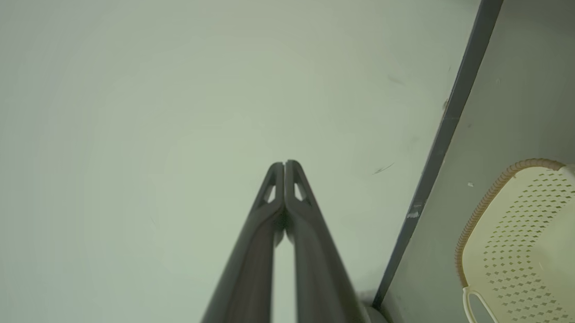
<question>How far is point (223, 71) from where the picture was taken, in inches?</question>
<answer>17.9</answer>
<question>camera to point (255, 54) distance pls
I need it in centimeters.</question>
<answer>45.7</answer>
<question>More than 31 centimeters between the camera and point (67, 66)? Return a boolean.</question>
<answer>True</answer>
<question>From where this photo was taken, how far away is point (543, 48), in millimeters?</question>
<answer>399</answer>
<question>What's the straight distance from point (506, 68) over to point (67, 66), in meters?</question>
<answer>0.757</answer>
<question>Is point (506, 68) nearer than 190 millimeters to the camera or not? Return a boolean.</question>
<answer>False</answer>
